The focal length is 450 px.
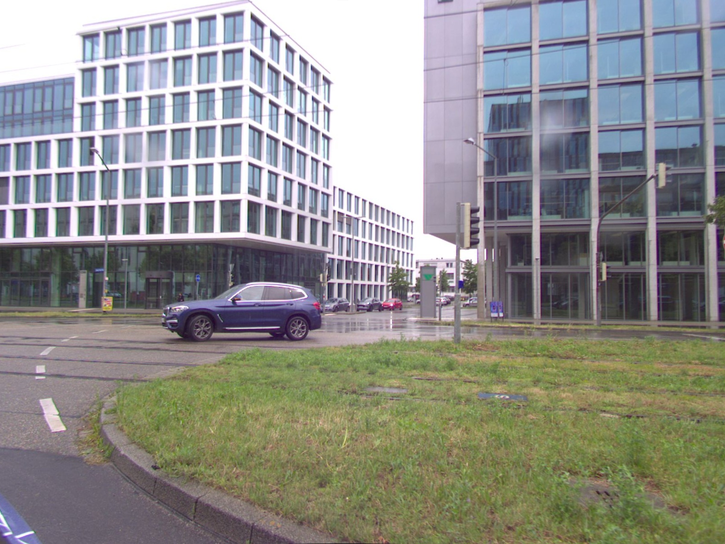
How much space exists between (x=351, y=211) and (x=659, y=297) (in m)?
45.2

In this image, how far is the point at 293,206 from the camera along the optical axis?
47618 mm

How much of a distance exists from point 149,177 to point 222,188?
8080mm

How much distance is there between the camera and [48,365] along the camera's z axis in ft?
26.7

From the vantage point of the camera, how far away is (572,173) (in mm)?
35111

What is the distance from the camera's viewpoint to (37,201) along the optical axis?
4573 cm

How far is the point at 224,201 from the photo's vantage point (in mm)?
40713

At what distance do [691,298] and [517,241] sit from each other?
1365 centimetres

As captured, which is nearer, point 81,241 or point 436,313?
point 436,313

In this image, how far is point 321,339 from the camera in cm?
1451

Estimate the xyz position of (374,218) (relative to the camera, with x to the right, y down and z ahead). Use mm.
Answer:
(1933, -8907, 77851)

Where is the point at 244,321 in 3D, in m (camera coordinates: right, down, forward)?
(-3.36, 1.37, 12.64)

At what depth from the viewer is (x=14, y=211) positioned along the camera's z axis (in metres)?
45.6

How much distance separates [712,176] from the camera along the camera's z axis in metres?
32.9

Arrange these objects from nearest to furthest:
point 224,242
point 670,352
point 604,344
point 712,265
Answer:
1. point 670,352
2. point 604,344
3. point 712,265
4. point 224,242

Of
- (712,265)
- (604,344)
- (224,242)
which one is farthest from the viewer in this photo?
(224,242)

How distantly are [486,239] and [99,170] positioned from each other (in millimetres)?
37527

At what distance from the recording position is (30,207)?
45.2 meters

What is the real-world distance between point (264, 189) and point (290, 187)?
17.3 ft

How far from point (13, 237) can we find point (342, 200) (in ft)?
134

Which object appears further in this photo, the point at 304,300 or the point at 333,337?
the point at 333,337

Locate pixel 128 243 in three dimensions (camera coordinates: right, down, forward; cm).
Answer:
(-2257, -263, 4282)
